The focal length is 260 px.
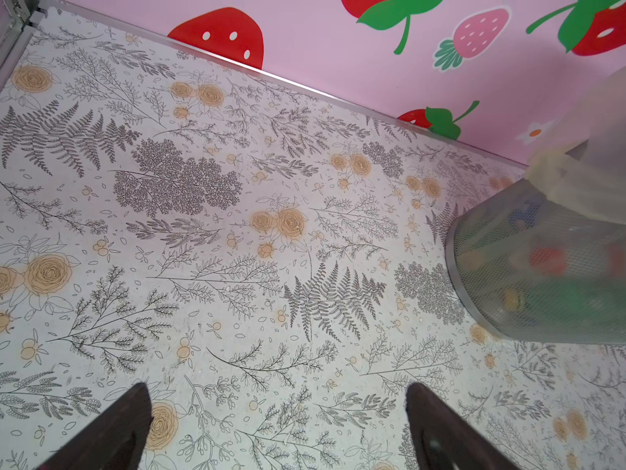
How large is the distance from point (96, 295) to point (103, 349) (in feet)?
0.175

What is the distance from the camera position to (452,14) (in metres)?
0.421

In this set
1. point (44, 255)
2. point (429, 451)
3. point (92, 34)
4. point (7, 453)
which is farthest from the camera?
point (92, 34)

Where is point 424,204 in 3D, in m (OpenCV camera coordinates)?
(0.192, -0.048, 0.491)

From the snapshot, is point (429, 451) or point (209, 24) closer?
point (429, 451)

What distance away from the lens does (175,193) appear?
32.0cm

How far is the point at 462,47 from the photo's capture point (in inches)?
18.09

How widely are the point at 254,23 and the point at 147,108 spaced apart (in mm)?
208

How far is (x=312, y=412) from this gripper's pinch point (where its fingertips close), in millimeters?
249

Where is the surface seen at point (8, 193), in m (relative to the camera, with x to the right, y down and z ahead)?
(-0.329, -0.043, 0.246)

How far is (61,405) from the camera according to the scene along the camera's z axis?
21.0cm

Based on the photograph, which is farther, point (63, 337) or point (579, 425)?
point (579, 425)

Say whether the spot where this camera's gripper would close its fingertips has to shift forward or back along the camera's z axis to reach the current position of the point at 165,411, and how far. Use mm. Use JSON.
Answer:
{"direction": "forward", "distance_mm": 150}

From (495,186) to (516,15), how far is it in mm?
270

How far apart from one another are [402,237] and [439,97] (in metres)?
0.276

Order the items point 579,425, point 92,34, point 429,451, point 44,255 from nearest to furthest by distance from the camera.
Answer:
point 429,451 < point 44,255 < point 92,34 < point 579,425

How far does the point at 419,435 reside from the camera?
0.285ft

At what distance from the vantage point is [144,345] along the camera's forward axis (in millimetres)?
253

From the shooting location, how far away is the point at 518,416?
16.24 inches

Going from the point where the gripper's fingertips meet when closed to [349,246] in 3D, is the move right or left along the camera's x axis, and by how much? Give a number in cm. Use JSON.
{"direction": "right", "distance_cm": 6.3}

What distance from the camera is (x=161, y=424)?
0.236 metres

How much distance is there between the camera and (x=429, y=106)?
55.1cm

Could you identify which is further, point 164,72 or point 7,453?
point 164,72

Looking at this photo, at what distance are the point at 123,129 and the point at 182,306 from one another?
23.1cm

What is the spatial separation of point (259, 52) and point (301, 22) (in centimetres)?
8.1

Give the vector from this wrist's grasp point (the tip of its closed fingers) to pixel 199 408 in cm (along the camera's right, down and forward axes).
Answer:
(-10.6, 11.4, 16.3)

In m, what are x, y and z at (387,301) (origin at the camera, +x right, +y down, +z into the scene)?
(0.105, 0.091, 0.390)
